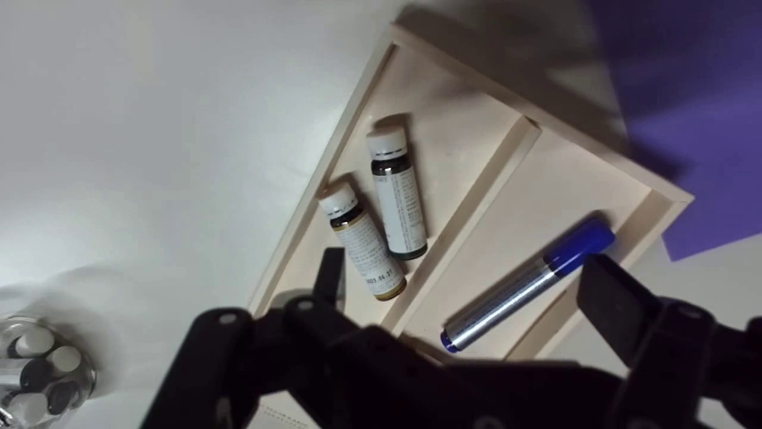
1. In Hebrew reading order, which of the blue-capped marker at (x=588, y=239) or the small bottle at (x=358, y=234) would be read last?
The small bottle.
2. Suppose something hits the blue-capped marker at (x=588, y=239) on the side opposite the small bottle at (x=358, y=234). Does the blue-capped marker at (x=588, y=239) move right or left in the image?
Left.
